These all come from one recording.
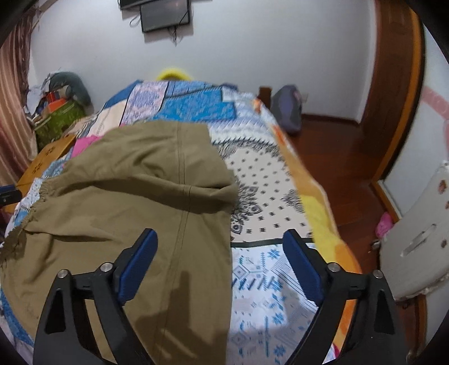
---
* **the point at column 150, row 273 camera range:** 6in
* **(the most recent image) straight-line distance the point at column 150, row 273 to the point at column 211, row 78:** 63in
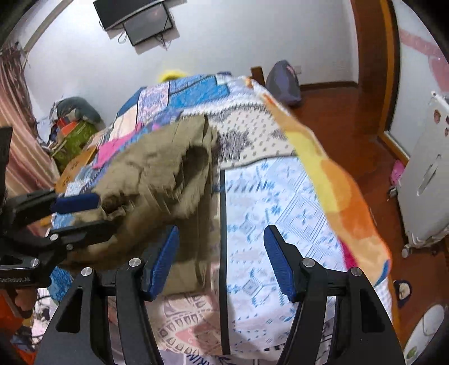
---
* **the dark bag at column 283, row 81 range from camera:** 50in
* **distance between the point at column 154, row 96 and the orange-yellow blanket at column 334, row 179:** 32in
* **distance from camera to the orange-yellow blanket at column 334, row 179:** 9in
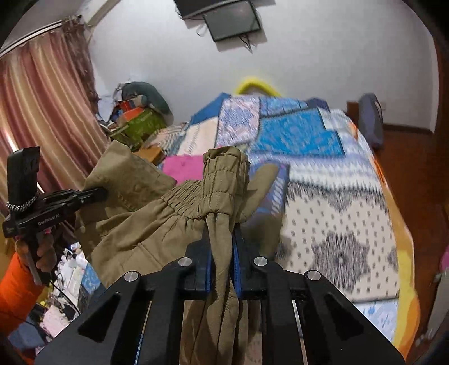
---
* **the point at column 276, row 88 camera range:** 50in
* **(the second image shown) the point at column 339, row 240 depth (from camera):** 6in
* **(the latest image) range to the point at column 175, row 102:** 64in
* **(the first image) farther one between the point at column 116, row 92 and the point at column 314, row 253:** the point at column 116, row 92
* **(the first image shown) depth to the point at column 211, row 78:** 53in
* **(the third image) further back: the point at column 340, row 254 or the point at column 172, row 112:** the point at column 172, row 112
